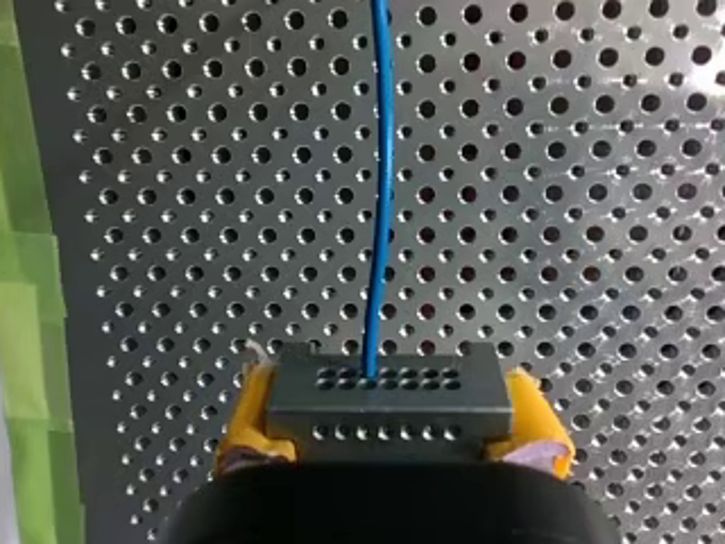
(1) Find the depth of the spot at pixel (236,393).
Solution: Approximately 14.6 in
(2) What's the range from the camera to the spot at pixel (234,207)?
Solution: Approximately 13.5 in
(3) For this photo, is the spot at pixel (166,477) or the spot at pixel (397,440) closer to the camera?
Solution: The spot at pixel (397,440)
